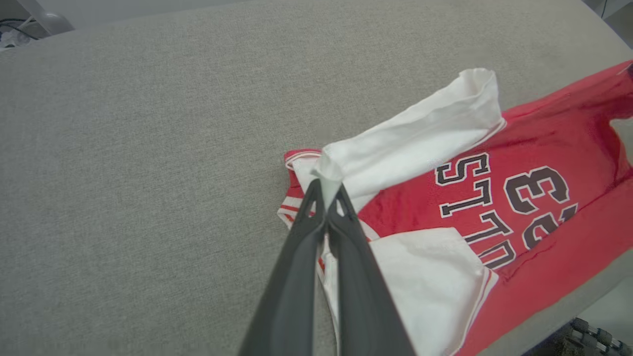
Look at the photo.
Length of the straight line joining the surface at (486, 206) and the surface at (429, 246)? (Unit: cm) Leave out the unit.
8.4
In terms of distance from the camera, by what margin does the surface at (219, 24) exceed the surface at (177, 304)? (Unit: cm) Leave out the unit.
10.9
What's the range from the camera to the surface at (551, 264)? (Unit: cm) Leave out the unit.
22.7
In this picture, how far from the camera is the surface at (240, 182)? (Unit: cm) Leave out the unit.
21.7
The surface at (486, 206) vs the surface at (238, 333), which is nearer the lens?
surface at (238, 333)
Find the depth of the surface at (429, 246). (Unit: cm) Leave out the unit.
20.7
